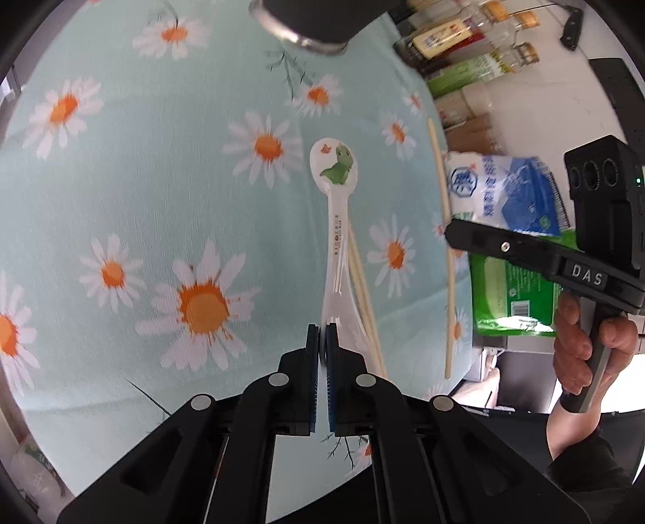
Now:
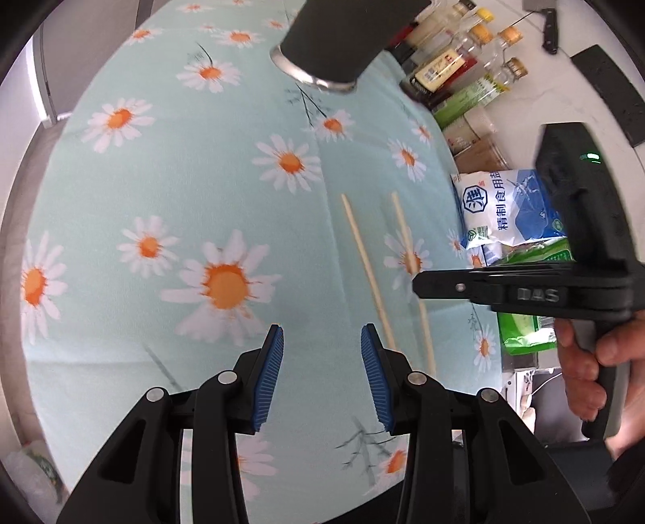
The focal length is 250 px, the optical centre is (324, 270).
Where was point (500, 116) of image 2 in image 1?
[500, 97]
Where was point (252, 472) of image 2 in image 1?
hidden
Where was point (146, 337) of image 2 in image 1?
[131, 374]
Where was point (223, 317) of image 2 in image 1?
[204, 341]
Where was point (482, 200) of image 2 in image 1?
[471, 184]
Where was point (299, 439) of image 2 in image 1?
[287, 439]
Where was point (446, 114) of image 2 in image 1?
[441, 84]
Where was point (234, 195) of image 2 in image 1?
[202, 196]
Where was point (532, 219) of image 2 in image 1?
[519, 211]
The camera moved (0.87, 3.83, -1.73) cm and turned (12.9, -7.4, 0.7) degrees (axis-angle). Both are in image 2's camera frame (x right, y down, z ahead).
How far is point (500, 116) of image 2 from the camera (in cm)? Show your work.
In image 1: (500, 97)
Lens distortion: too large to triangulate
Estimated depth ≈ 27.9 cm
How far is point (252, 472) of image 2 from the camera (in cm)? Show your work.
In image 1: hidden, so can't triangulate
Estimated depth ≈ 11.0 cm
